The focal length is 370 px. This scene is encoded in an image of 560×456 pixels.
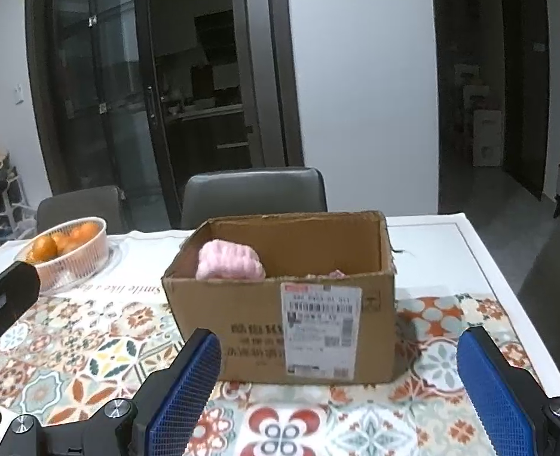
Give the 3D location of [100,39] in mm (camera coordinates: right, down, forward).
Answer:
(-993, -980, 1615)

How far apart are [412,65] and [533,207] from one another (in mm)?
1747

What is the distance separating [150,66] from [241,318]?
1.640m

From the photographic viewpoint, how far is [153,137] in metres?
1.753

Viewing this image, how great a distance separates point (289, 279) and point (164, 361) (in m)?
0.252

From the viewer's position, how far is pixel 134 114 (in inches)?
69.32

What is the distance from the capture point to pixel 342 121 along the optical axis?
57.79 inches

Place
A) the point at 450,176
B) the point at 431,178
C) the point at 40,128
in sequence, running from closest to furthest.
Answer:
the point at 431,178, the point at 40,128, the point at 450,176

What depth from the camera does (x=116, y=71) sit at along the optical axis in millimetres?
1676

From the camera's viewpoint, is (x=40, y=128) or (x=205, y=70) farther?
(x=205, y=70)

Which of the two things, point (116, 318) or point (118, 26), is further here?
point (118, 26)

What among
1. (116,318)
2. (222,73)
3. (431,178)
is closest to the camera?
(116,318)

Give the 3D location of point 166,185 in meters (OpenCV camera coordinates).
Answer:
(-0.599, -0.218, 1.864)

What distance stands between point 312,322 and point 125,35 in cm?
184.1

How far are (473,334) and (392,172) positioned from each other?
59.32 inches

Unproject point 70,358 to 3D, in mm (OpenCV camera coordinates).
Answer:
(-332, 196, 480)

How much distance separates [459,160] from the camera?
330.7 cm

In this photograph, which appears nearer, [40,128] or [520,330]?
[520,330]

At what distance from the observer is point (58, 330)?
0.549 m

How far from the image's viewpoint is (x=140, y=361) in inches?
18.26

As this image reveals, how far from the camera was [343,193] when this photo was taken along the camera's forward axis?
1.601m

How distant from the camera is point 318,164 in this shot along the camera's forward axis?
1.570 m

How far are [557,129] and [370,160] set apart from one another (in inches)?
63.61
